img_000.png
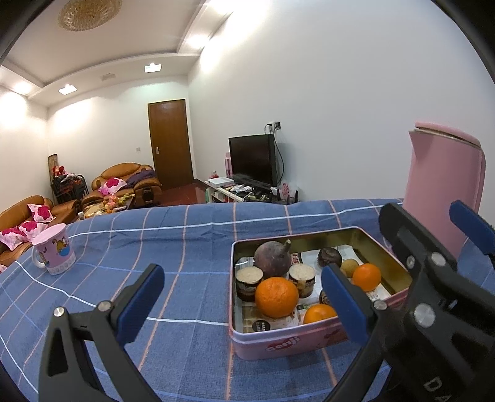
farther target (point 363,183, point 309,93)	point 309,93
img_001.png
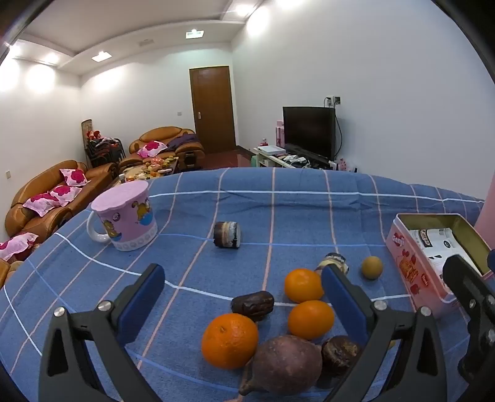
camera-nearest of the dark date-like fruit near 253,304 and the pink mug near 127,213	the dark date-like fruit
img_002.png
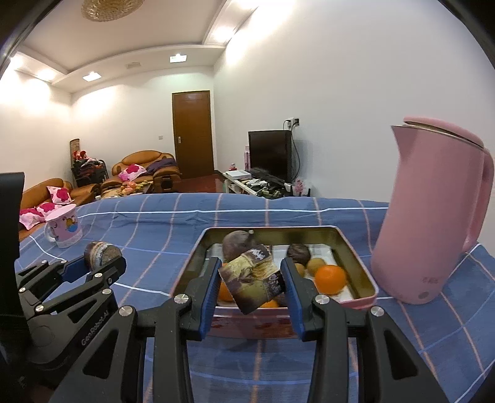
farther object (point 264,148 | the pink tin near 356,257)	point 264,148
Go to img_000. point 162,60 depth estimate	255 centimetres
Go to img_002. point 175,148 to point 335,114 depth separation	282 centimetres
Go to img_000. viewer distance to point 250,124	192 centimetres
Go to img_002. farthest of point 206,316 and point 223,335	point 223,335
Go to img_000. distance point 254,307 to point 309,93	143 centimetres
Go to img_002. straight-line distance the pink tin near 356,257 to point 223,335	17 centimetres
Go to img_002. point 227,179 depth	243 centimetres
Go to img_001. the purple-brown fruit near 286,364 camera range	8 centimetres
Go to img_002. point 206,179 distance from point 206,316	428 centimetres
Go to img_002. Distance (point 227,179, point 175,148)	229 centimetres
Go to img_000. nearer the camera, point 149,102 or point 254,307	point 254,307
